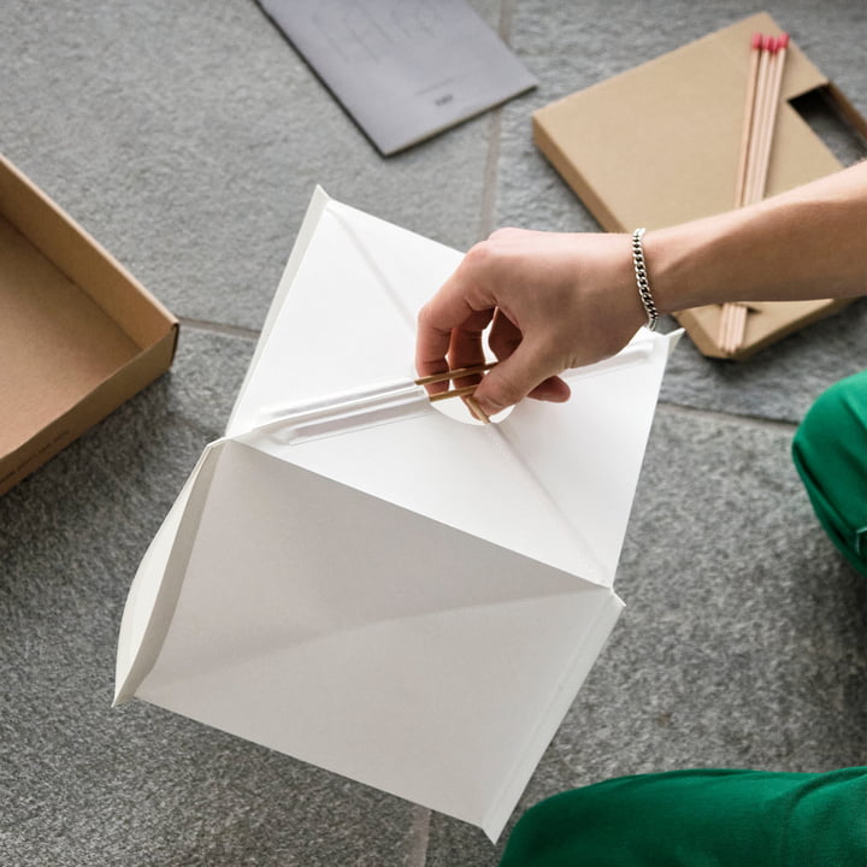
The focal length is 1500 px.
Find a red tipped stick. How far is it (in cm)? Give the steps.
Pixel: (748, 117)
Endpoints: (738, 206), (758, 34)
Span in pixels = √((758 − 738)² + (206 − 34)²) = 173 px
Actual span ≈ 15.2 cm
Depth = focal length × actual span / span in pixels = 1500 × 15.2 / 173 = 131.8 cm
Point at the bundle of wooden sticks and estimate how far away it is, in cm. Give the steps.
Pixel: (755, 154)
Endpoints: (729, 354), (770, 36)
Span in pixels = √((770 − 729)² + (354 − 36)²) = 321 px
Actual span ≈ 27.6 cm
Depth = focal length × actual span / span in pixels = 1500 × 27.6 / 321 = 129.0 cm
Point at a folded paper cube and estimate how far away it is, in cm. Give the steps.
Pixel: (390, 542)
Endpoints: (352, 778), (434, 243)
Span in pixels = √((434 − 352)² + (778 − 243)²) = 541 px
Actual span ≈ 33.3 cm
Depth = focal length × actual span / span in pixels = 1500 × 33.3 / 541 = 92.3 cm
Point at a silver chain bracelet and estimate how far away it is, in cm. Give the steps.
Pixel: (643, 279)
Endpoints: (635, 230), (653, 330)
Span in pixels = √((653 − 635)² + (330 − 230)²) = 102 px
Actual span ≈ 6.3 cm
Depth = focal length × actual span / span in pixels = 1500 × 6.3 / 102 = 92.6 cm
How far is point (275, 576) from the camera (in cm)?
91.5
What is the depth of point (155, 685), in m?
0.95
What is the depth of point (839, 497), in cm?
114.4
